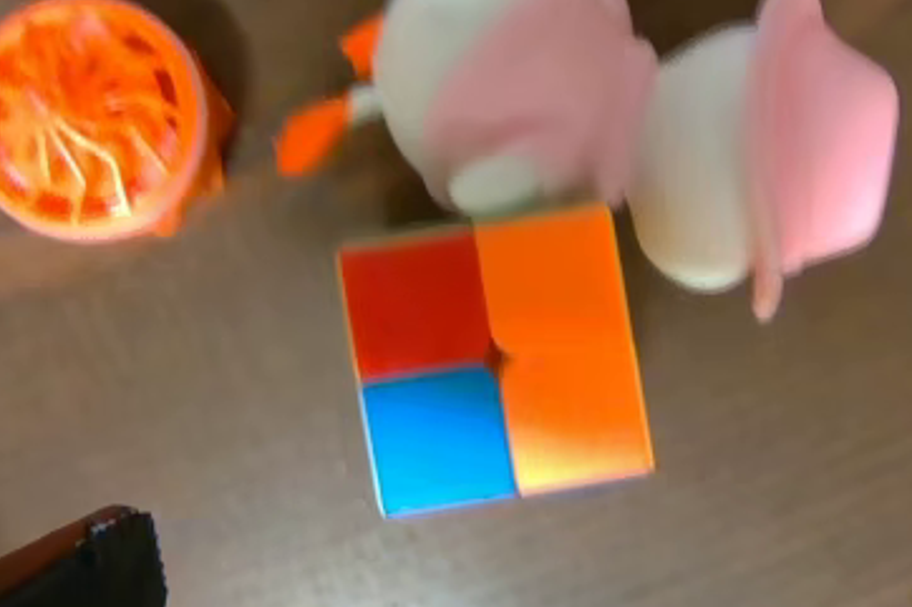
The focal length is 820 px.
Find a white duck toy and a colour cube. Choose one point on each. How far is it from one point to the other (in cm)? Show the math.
White duck toy: at (736, 139), depth: about 14.8 cm
Colour cube: at (497, 363), depth: about 14.5 cm
Offset across the image: about 5.9 cm
Depth offset = 14.8 - 14.5 = 0.3 cm
Total distance = sqrt(offset across the image^2 + depth offset^2) = sqrt(5.9^2 + 0.3^2) = 5.9 cm
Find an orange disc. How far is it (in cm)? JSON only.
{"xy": [94, 102], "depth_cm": 17.0}
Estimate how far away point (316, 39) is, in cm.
19.5
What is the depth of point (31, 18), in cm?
17.2
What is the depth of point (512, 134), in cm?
15.0
